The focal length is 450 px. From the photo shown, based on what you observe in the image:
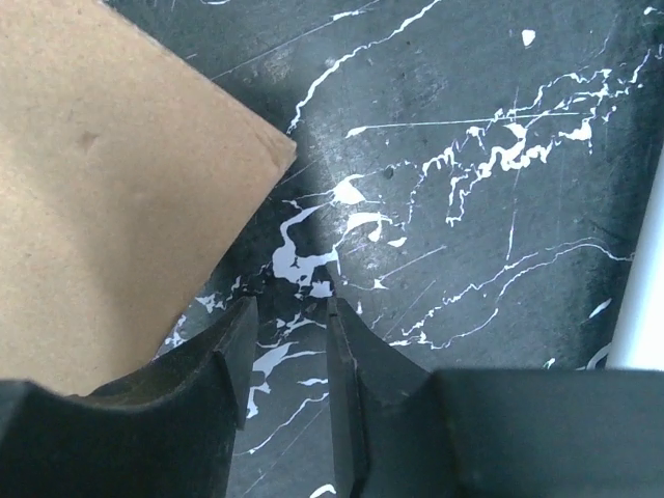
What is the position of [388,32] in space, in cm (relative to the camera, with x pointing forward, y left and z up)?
(13.7, -1.7, 6.5)

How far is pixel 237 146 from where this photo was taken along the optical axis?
0.081 m

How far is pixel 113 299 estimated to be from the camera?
0.083 metres

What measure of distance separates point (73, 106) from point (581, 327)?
0.594 feet

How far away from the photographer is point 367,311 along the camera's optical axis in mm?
160

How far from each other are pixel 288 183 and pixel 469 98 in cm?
6.4

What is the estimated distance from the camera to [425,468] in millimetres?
48

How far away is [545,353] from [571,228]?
0.049m

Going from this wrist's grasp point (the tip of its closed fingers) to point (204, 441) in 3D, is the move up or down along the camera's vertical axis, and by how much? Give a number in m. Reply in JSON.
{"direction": "down", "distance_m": 0.018}

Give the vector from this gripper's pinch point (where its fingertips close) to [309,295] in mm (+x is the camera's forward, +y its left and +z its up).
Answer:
(7, -7, 3)

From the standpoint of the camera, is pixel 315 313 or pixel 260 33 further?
pixel 315 313

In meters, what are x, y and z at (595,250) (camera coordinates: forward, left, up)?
(0.168, -0.096, -0.001)

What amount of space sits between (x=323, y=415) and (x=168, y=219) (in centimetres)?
11.5

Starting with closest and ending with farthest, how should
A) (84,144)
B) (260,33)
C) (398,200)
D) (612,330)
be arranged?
1. (84,144)
2. (260,33)
3. (398,200)
4. (612,330)

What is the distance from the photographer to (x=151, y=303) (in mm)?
85

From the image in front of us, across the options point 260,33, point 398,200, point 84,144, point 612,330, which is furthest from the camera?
point 612,330

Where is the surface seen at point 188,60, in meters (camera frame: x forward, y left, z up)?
(0.130, 0.042, 0.055)

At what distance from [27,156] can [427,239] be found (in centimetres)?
11.9

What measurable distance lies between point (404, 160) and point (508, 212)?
0.042 meters

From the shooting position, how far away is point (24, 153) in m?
0.074

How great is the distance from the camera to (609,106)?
15.3cm

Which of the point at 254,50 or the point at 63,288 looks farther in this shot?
the point at 254,50

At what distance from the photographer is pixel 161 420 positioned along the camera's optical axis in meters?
0.059

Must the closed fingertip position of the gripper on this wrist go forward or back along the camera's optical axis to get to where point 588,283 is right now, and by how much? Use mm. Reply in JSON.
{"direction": "forward", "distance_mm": 22}

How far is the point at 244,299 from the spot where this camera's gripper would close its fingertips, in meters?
0.015

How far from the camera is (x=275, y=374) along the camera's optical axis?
162mm

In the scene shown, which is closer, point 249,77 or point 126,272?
point 126,272
